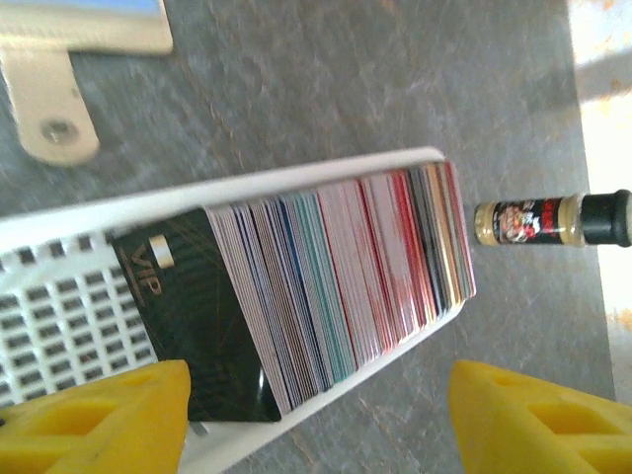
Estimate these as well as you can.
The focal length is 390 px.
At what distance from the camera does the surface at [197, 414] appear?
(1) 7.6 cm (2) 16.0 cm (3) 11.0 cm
2
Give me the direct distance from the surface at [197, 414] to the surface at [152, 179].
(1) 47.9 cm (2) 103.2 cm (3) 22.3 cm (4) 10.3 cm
4
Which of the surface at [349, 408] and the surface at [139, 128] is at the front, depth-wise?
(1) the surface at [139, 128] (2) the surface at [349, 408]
1
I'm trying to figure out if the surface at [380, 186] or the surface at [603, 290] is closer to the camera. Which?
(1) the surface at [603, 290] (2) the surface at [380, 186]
2
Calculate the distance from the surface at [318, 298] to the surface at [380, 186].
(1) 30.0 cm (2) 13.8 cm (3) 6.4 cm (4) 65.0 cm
3
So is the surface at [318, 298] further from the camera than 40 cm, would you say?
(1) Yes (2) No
2
